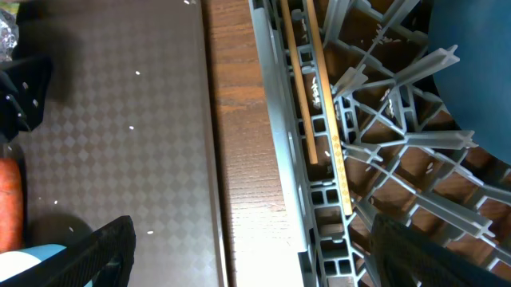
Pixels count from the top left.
Q1. Where does the carrot sit laterally compared with the fingertips?
A1. 28.8 centimeters left

Q2. In gripper-forward terms, how far away is the carrot from the tips?
A2. approx. 17.7 centimeters

